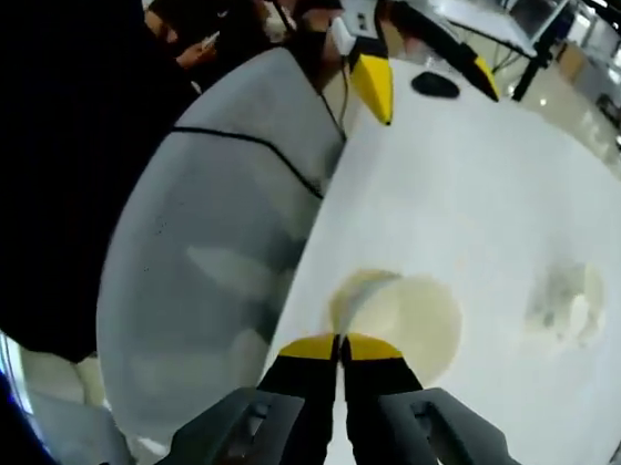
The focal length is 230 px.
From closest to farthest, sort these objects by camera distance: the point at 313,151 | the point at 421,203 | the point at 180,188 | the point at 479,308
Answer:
the point at 180,188 → the point at 479,308 → the point at 421,203 → the point at 313,151

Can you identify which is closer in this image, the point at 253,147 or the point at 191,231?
the point at 191,231

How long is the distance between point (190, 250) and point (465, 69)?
32.0 centimetres

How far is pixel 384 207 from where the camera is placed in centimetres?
28.0

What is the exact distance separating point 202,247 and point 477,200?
1.135 ft

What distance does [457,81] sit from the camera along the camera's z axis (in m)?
0.363

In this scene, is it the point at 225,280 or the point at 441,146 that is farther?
the point at 441,146

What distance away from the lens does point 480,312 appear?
214mm

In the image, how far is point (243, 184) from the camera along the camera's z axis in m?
0.242

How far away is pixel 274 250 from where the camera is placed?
0.960 feet

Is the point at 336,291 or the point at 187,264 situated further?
the point at 336,291

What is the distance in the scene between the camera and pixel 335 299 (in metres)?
0.249

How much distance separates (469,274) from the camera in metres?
0.233

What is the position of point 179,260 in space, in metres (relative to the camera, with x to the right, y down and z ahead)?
(-0.125, 0.027, 0.198)

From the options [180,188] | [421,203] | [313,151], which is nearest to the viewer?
[180,188]

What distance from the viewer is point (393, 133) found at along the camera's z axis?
1.055 feet

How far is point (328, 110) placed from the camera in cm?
30.2

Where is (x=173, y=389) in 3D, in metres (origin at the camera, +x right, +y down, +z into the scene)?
(-0.139, 0.151, 0.162)

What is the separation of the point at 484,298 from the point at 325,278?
0.645 ft

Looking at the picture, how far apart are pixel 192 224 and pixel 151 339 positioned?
0.117m

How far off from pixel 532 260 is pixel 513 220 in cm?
6.7

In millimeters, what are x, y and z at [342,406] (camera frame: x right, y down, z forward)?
(28, 191, 204)

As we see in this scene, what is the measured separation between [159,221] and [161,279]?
5.2cm
